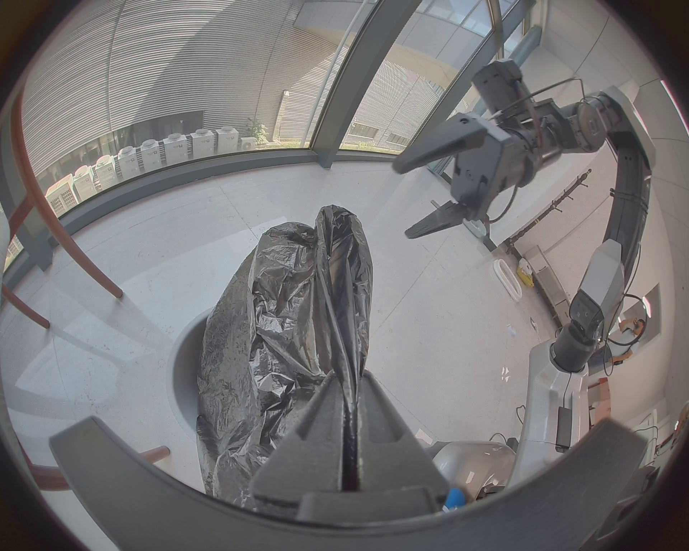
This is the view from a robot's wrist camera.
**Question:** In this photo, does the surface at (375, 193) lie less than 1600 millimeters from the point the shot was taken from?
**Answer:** yes

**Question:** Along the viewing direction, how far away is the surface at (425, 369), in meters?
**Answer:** The depth is 0.615 meters.

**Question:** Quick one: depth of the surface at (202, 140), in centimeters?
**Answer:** 55.5 centimeters.

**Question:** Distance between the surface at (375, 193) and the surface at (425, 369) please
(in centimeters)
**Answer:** Close to 104.5 centimeters.

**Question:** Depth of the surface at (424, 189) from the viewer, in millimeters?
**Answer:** Its depth is about 1704 millimeters.

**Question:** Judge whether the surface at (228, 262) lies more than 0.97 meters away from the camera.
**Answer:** no

